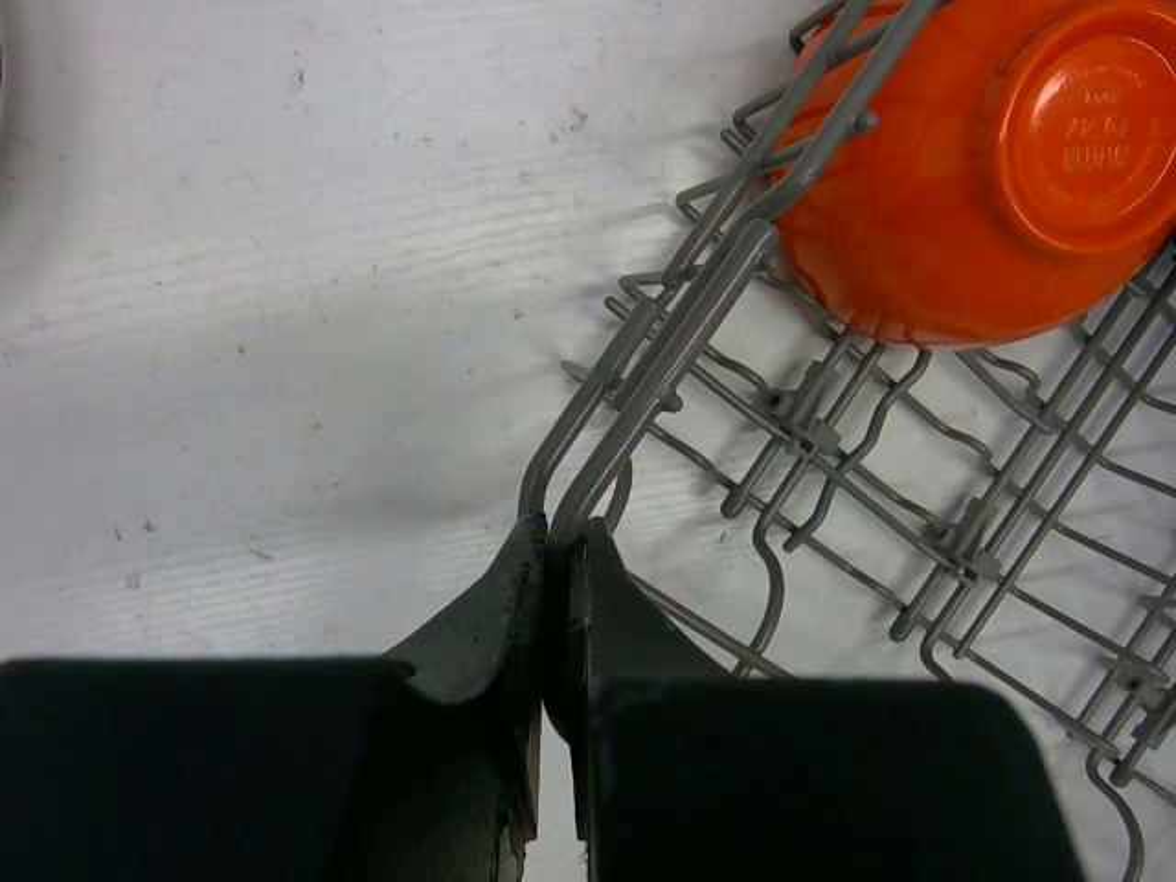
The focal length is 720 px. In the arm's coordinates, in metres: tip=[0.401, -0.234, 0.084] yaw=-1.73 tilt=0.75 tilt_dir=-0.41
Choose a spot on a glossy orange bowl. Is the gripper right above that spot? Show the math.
Glossy orange bowl: pixel (1006, 197)
Where the gripper would land: (516, 504)
Gap right in the image ≈ 0.094 m
Gap up in the image ≈ 0.078 m
Image right, in the arm's axes = (cos(yaw), sin(yaw)) = (cos(-1.73), sin(-1.73)) = (-0.159, -0.987)
Image up, in the arm's axes = (-sin(yaw), cos(yaw)) = (0.987, -0.159)
Move = gap right × image right + gap up × image up = 0.094 × (-0.159, -0.987) + 0.078 × (0.987, -0.159) = (0.062, -0.105) m
Target = tip + move = (0.401, -0.234) + (0.062, -0.105) = (0.463, -0.339) m
Length of the move = √(0.062² + (-0.105)²) = 0.122 m
Lined up (within 0.02 m)? 0.122 ≥ 0.02, so no
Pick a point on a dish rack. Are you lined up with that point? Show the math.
Dish rack: pixel (974, 546)
Where the gripper would land: (516, 504)
Gap right in the image ≈ 0.165 m
Gap up in the image ≈ -0.022 m
Image right, in the arm's axes = (cos(yaw), sin(yaw)) = (cos(-1.73), sin(-1.73)) = (-0.159, -0.987)
Image up, in the arm's axes = (-sin(yaw), cos(yaw)) = (0.987, -0.159)
Move = gap right × image right + gap up × image up = 0.165 × (-0.159, -0.987) + (-0.022) × (0.987, -0.159) = (-0.048, -0.159) m
Target = tip + move = (0.401, -0.234) + (-0.048, -0.159) = (0.353, -0.393) m
Length of the move = √((-0.048)² + (-0.159)²) = 0.166 m
Lined up (within 0.02 m)? 0.166 ≥ 0.02, so no
